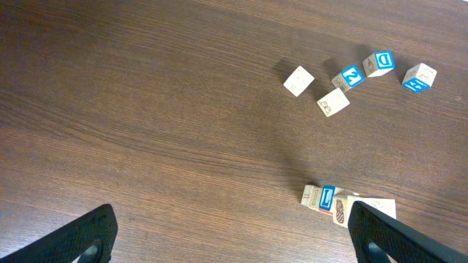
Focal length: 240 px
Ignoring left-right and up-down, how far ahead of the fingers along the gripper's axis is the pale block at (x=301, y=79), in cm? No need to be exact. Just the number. 29
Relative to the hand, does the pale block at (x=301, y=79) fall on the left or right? right
